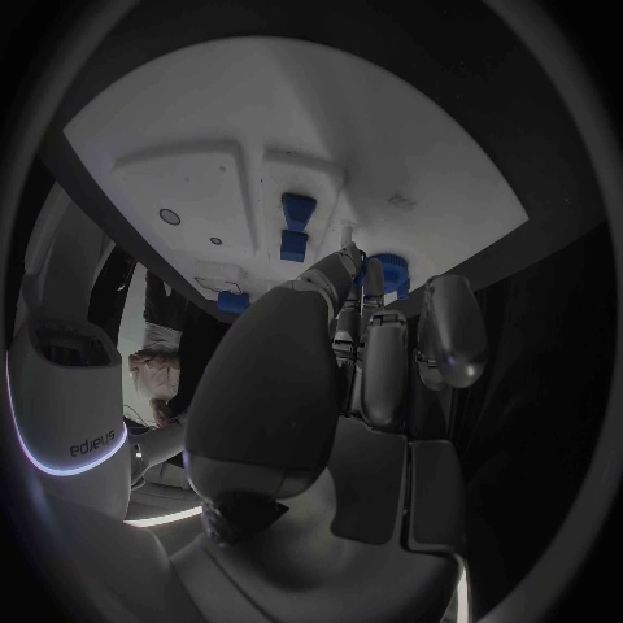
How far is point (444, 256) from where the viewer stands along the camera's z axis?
159 mm

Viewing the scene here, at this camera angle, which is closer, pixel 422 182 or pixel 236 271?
pixel 422 182

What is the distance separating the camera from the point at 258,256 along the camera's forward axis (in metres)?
0.204

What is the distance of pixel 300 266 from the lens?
0.204 meters

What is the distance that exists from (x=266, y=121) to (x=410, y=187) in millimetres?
97

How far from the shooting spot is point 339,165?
9.7 centimetres

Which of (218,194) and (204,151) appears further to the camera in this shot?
(218,194)

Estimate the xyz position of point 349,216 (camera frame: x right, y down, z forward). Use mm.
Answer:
(28, -63, 135)

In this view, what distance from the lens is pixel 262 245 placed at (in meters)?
0.183

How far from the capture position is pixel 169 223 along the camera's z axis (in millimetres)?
132

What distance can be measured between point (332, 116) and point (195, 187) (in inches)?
3.98

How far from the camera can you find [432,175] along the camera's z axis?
88 millimetres

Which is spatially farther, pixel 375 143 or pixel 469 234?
pixel 469 234

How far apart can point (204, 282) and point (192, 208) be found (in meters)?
0.136

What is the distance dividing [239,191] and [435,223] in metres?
0.157

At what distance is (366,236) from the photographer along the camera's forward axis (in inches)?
6.11

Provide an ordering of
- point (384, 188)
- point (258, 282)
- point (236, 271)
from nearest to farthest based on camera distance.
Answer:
point (384, 188)
point (236, 271)
point (258, 282)

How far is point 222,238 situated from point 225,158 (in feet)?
0.276

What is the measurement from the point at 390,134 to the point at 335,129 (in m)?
0.030

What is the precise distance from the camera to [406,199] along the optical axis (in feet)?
0.362

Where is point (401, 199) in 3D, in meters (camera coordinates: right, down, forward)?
(0.064, -0.067, 0.111)

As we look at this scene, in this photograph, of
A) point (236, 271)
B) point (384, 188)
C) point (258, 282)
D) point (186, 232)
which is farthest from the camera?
point (258, 282)

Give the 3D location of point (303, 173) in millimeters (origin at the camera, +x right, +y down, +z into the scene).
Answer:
(-7, -67, 94)
